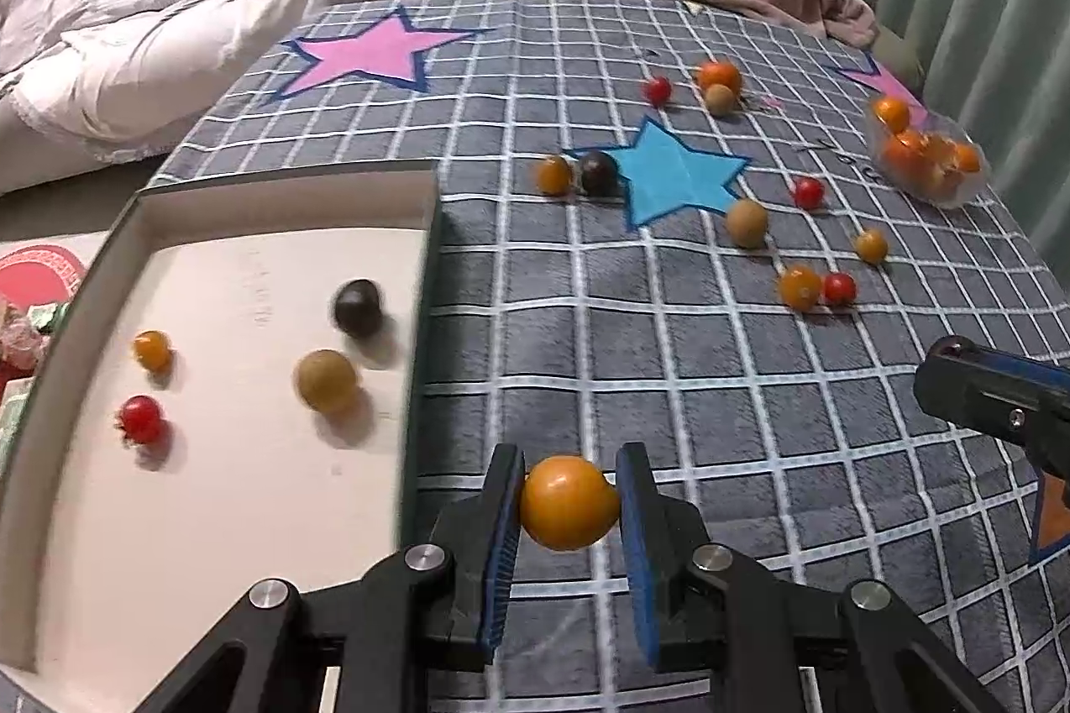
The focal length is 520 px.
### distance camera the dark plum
8 inches.

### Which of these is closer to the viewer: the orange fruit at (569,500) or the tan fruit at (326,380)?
The orange fruit.

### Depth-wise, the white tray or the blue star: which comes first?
The white tray.

